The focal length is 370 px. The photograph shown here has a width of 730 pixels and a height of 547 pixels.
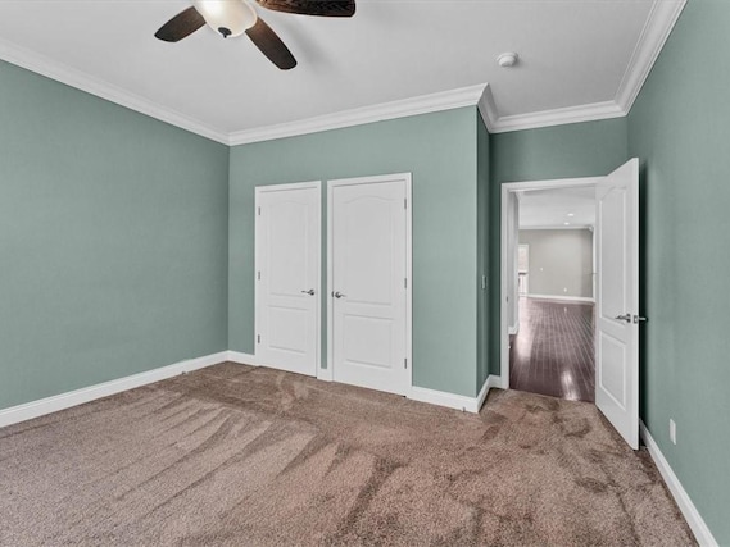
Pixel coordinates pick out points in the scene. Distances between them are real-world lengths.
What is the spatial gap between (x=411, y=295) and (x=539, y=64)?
6.82ft

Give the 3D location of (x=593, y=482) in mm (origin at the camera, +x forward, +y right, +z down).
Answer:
(2139, 1325, 1213)

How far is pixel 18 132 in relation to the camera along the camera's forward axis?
109 inches

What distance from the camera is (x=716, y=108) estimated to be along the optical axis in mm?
1614

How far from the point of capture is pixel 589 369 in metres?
4.44

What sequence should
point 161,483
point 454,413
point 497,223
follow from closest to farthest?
point 161,483 → point 454,413 → point 497,223

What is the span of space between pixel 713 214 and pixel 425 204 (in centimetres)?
205

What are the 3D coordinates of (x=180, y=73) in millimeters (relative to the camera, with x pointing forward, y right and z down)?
(3029, -1501, -1628)

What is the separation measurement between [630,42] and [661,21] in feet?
1.07

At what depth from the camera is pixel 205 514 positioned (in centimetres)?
186

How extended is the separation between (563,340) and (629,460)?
4143mm

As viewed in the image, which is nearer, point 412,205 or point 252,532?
point 252,532

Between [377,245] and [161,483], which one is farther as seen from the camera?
[377,245]

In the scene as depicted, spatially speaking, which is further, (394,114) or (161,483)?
(394,114)

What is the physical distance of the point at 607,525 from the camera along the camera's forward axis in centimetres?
180

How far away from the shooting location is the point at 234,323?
14.9ft

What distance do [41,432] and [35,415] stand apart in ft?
1.04

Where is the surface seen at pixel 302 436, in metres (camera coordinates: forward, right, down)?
(2.68, -0.45, 1.18)

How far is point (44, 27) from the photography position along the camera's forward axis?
95.8 inches

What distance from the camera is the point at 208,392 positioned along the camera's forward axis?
11.5 ft

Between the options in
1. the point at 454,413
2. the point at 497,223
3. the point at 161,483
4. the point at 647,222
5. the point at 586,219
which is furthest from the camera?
the point at 586,219

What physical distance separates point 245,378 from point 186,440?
1314mm

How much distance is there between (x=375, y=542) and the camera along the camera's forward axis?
1681 mm
